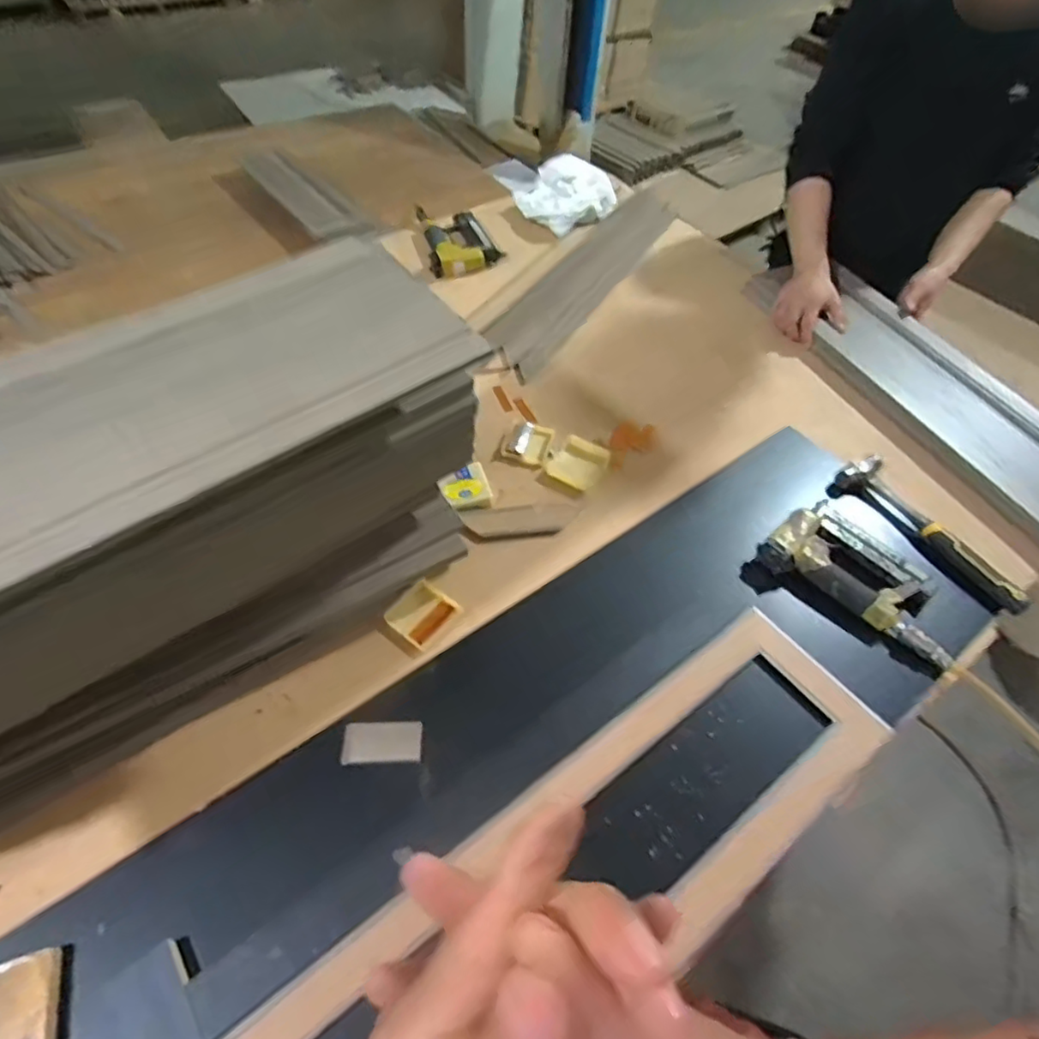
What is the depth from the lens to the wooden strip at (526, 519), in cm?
83.2
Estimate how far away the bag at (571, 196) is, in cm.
130.9
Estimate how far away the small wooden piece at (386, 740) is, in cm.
64.4
